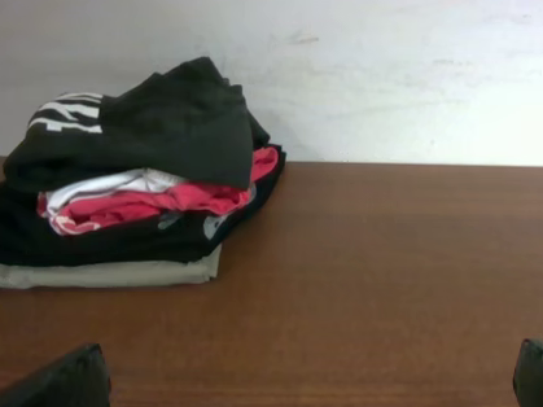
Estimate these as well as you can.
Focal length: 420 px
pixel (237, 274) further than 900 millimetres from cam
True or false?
false
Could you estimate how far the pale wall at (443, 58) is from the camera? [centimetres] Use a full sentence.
The pale wall at (443, 58) has a depth from the camera of 53.9 centimetres.
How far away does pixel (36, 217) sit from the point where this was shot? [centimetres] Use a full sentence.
In camera coordinates, pixel (36, 217) has a depth of 39.4 centimetres.
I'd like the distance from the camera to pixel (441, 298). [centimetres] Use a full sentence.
Relative to the camera, pixel (441, 298) sits at a depth of 35.4 centimetres.
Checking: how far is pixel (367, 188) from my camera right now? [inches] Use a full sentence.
From the lens, pixel (367, 188) is about 21.5 inches away.
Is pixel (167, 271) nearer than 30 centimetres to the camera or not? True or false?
false
